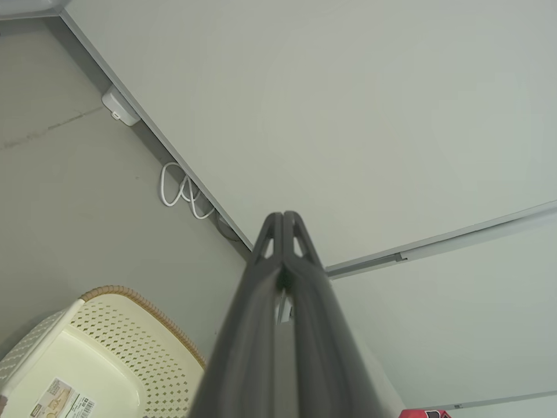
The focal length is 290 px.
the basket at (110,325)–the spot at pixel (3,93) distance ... 456 millimetres
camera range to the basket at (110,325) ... 463 millimetres
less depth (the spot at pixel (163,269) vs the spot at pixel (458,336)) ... the spot at pixel (163,269)
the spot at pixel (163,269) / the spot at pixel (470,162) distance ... 796 millimetres
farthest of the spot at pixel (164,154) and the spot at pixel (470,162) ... the spot at pixel (164,154)
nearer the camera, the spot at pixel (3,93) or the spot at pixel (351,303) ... the spot at pixel (3,93)
